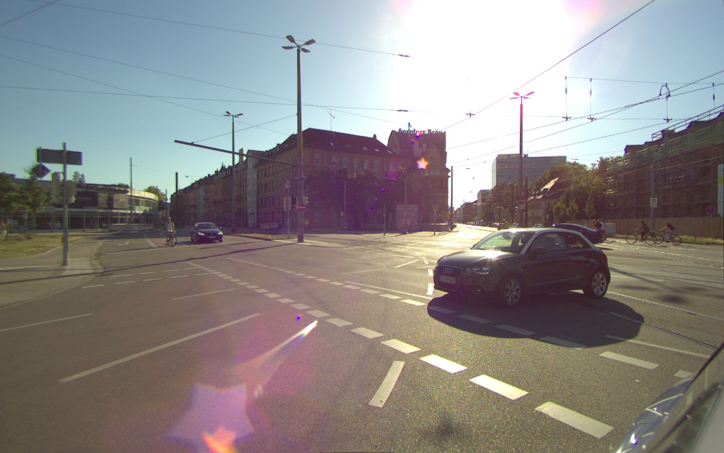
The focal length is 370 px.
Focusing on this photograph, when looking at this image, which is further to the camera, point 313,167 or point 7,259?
point 313,167

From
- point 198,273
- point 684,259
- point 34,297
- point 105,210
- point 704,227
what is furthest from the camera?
point 105,210

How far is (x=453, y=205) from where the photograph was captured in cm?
7829

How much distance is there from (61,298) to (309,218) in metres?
63.6

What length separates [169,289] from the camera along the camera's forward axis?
855 cm

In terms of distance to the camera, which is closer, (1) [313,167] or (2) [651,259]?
(2) [651,259]

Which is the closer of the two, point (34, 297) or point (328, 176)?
point (34, 297)

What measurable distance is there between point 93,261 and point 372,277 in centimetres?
1273

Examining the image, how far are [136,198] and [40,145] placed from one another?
69.4 metres

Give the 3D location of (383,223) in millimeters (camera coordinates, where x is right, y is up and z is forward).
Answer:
(5393, -258, 75972)

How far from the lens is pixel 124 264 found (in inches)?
555

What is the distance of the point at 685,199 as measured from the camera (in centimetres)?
4485

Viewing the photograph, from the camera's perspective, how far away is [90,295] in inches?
315

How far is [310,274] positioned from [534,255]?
603 centimetres

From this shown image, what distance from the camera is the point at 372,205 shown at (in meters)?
79.6

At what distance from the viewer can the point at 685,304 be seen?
6885 mm

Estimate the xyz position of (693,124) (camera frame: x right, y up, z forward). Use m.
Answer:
(42.00, 11.77, 46.77)

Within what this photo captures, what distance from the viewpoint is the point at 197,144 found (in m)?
22.9

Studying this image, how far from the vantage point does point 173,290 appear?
8461 mm

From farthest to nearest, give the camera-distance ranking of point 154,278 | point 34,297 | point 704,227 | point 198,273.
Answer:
point 704,227
point 198,273
point 154,278
point 34,297

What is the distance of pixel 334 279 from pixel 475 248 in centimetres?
375

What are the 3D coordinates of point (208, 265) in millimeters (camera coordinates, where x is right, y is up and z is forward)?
(-5313, -1492, 13378)

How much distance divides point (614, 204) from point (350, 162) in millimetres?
53065
